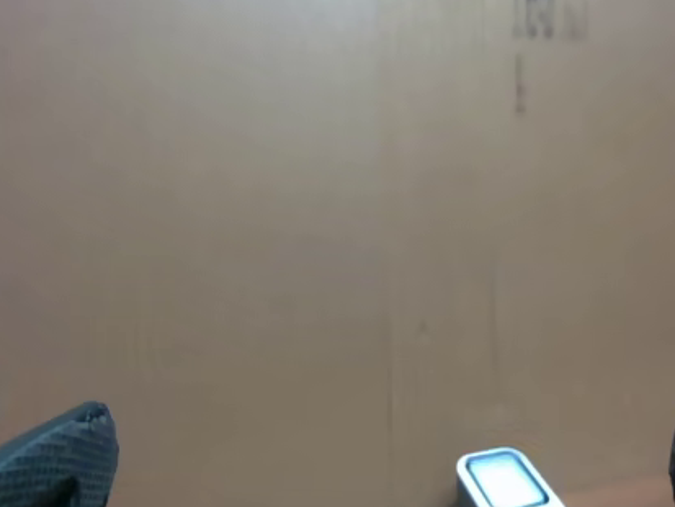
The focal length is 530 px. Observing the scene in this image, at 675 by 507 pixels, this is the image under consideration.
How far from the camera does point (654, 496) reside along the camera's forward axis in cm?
65.6

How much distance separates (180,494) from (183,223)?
1.026ft

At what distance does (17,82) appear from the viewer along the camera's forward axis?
592mm

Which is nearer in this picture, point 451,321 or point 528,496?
point 528,496

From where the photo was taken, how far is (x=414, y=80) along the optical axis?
0.651 metres

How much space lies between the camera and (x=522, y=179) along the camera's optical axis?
26.66 inches

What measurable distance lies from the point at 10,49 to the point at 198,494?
532 mm

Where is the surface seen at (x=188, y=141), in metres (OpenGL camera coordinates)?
(-0.167, 0.127, -0.617)

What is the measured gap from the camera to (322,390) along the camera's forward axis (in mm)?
651

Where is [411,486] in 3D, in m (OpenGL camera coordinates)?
(0.095, -0.296, -0.672)

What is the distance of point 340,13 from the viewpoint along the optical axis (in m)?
0.635

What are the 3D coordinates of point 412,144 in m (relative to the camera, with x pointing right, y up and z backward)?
(0.094, 0.135, -0.654)

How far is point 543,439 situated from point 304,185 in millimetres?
462

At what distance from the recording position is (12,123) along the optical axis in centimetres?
59.2

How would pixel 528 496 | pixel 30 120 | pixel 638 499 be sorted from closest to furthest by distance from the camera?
pixel 528 496 → pixel 30 120 → pixel 638 499

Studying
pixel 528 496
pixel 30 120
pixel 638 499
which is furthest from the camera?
pixel 638 499

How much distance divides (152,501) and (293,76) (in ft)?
1.695

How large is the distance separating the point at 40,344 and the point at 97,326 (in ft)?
0.198

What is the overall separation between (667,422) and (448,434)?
338mm

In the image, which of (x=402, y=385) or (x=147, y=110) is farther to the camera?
(x=402, y=385)

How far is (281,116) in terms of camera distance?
24.81 inches

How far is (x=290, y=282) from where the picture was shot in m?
0.640
